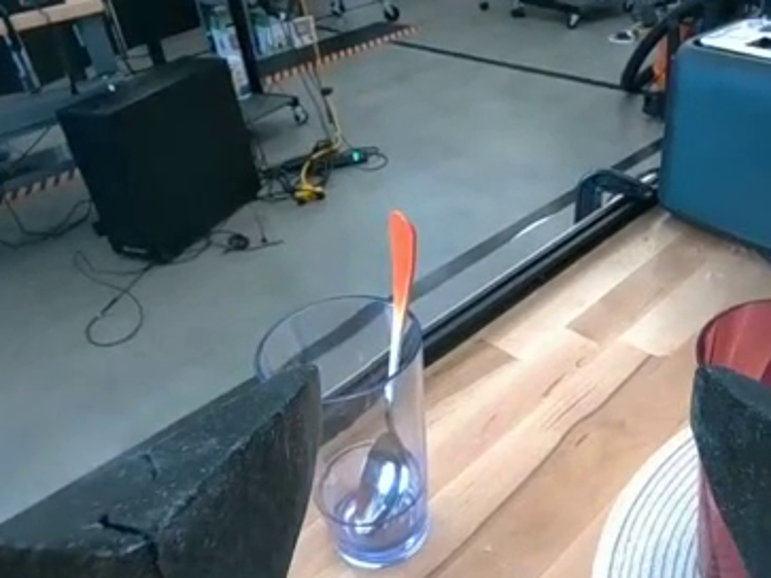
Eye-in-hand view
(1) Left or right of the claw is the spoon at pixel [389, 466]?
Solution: left
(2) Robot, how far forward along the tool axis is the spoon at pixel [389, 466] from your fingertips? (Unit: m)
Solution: 0.210
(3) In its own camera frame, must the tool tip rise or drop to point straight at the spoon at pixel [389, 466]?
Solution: down
